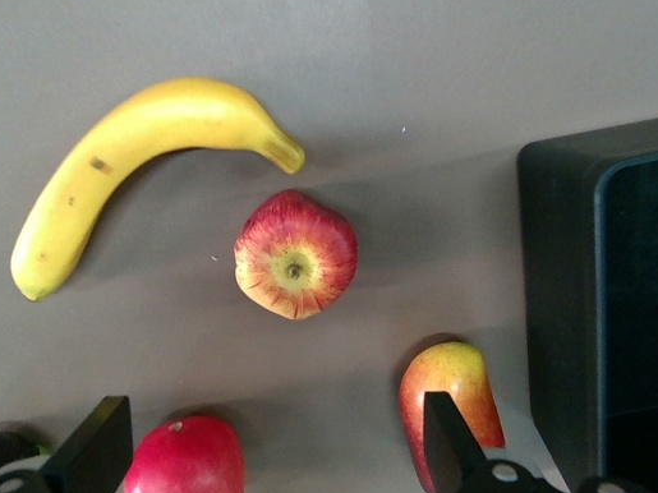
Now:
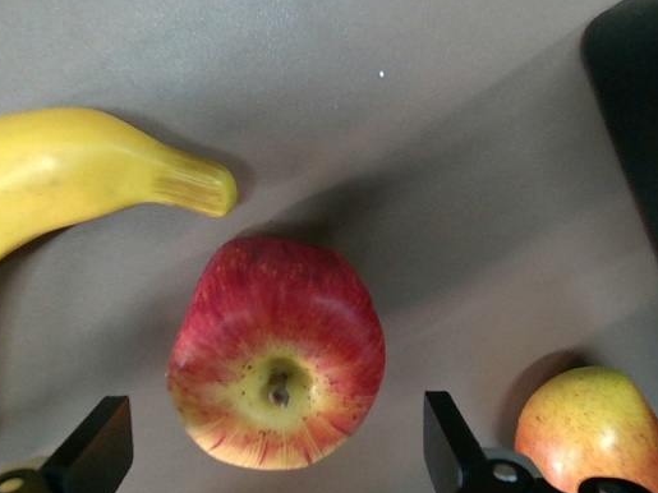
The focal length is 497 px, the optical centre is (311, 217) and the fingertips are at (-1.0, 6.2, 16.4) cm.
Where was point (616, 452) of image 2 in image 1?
[457, 387]
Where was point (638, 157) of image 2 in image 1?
[529, 229]
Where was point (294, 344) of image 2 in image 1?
[313, 247]
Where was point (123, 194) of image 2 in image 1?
[246, 142]
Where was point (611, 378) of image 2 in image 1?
[471, 348]
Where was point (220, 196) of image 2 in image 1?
[295, 162]
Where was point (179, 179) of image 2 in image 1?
[278, 145]
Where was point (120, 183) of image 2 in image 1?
[248, 136]
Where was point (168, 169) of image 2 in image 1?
[275, 137]
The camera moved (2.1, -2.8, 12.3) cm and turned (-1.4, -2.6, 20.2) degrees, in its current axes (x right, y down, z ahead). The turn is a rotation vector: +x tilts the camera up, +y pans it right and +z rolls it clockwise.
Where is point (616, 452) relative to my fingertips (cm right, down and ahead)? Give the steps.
In image 1: (457, 387)
Lens distortion: small
Without the rotation = (457, 387) rotated by (1.4, 2.6, -20.2) degrees = (529, 311)
Disparity in y = 311 - 452 = -141 px
Pixels from centre = 311 - 217 = 94 px
Depth = (focal length * move down - pixels from centre * move ahead) / disparity = (497 * (-2.8) - 94 * 12.3) / (-141) = (-1391.6 - 1156.2) / (-141) = -2547.8 / (-141) = 18.1 cm
Right of the camera ≈ 11.2 cm
Down from the camera ≈ 8.7 cm
From the fingertips = (right, down, depth) - fingertips = (11.2, 8.7, 18.1) - (-1.0, 6.2, 16.4) = (12.2, 2.5, 1.7) cm
Between the fingers? no
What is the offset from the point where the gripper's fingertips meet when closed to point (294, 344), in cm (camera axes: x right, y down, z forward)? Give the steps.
In image 1: (313, 247)
Lens distortion: small
Without the rotation = (313, 247) rotated by (1.4, 2.6, -20.2) degrees = (343, 229)
Disparity in y = 229 - 344 = -115 px
Pixels from centre = 229 - 217 = 12 px
Depth = (focal length * move down - pixels from centre * move ahead) / disparity = (497 * (-2.8) - 12 * 12.3) / (-115) = (-1391.6 - 147.6) / (-115) = -1539.2 / (-115) = 13.4 cm
Right of the camera = (x - centre x) * depth / focal length = (294 - 311) * 13.4 / 497 = -0.5 cm
Down from the camera = (y - centre y) * depth / focal length = (344 - 217) * 13.4 / 497 = 3.4 cm
From the fingertips = (right, down, depth) - fingertips = (-0.5, 3.4, 13.4) - (-1.0, 6.2, 16.4) = (0.5, -2.8, -3.0) cm
Between the fingers? no
